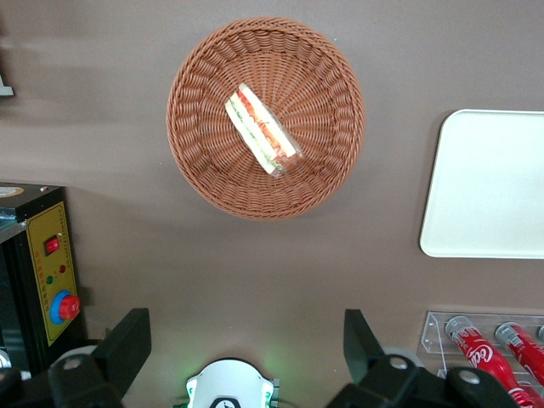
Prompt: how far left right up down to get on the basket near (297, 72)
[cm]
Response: Aiming the tool tip at the basket near (297, 72) without moving forward requires 5 cm to the right and 20 cm up.

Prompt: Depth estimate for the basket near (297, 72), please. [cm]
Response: The basket near (297, 72) is at a depth of 50 cm.

